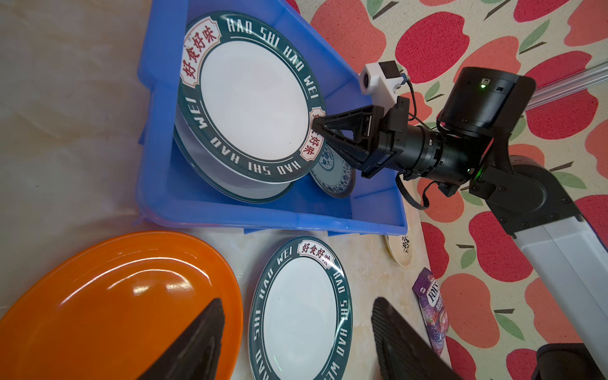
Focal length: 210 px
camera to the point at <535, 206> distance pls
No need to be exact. The distance from the camera to the point at <535, 206> is 21cm.
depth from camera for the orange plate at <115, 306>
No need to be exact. The z-distance from the camera to the orange plate at <115, 306> is 15cm.
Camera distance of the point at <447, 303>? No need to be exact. The point at <447, 303> is at a depth of 68cm.
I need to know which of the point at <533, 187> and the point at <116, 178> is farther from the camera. Looking at the point at <533, 187> and the point at <116, 178>, the one further back is the point at <533, 187>.
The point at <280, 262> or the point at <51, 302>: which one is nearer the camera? The point at <280, 262> and the point at <51, 302> differ in depth, and the closer of them is the point at <51, 302>.
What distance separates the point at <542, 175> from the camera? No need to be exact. The point at <542, 175> appears at a camera distance of 21cm.
